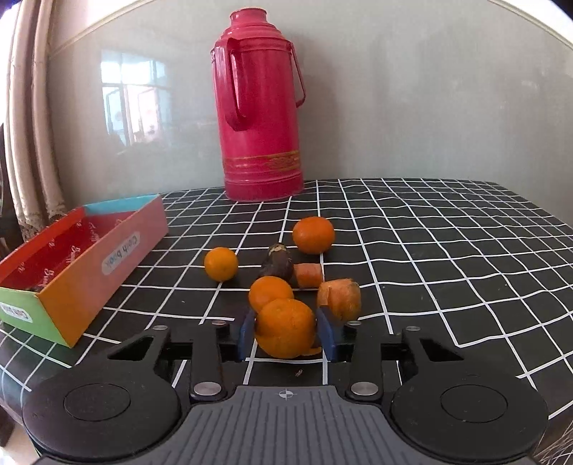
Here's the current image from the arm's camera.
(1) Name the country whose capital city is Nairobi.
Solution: Nairobi is the capital city of Kenya.
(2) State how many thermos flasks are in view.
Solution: One
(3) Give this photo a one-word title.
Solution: Fruit
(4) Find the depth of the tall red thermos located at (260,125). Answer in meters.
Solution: 0.393 m
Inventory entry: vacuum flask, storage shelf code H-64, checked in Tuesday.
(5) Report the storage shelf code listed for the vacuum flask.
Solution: The storage shelf code is H-64.
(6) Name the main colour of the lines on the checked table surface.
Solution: White
